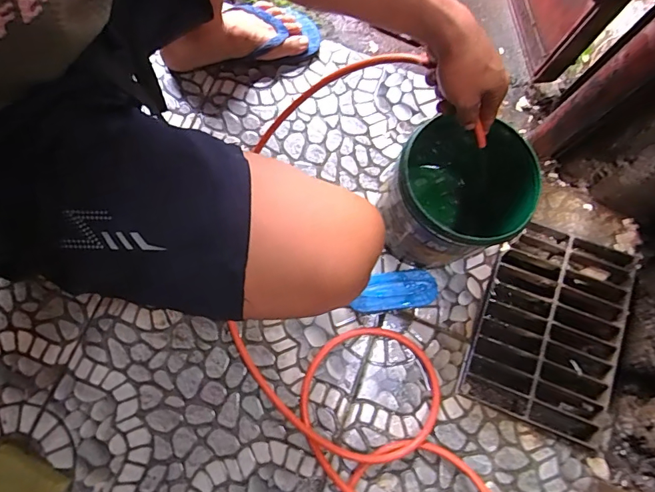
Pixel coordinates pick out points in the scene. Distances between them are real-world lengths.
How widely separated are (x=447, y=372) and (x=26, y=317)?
0.627 metres

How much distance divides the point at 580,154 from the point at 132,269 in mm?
647

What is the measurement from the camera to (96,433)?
0.613 m

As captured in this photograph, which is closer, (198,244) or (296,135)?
(198,244)

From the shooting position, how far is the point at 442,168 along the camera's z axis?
69.6cm

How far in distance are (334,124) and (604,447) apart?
0.630m

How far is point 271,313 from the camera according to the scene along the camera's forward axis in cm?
39.2

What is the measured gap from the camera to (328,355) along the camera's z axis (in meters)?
0.666

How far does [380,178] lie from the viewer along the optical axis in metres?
0.726

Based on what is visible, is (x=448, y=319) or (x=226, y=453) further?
(x=448, y=319)

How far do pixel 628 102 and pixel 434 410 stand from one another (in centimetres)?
47.9

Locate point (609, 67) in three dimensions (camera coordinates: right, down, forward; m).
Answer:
(0.336, -0.215, 0.546)

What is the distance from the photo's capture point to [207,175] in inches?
14.11

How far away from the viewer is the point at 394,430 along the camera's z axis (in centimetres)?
65.2

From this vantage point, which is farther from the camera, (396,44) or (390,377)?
(396,44)

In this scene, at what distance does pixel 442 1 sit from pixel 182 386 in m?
0.578

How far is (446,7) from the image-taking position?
0.411 meters

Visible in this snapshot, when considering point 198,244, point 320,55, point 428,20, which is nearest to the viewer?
point 198,244

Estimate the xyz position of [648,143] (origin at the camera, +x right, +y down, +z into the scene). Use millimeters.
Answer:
(407, -132, 589)

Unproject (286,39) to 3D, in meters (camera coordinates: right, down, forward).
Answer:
(-0.070, -0.343, 0.725)

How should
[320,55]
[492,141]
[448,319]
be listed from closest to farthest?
1. [492,141]
2. [448,319]
3. [320,55]

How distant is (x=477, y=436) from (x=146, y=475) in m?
0.467

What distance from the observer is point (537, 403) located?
683 mm
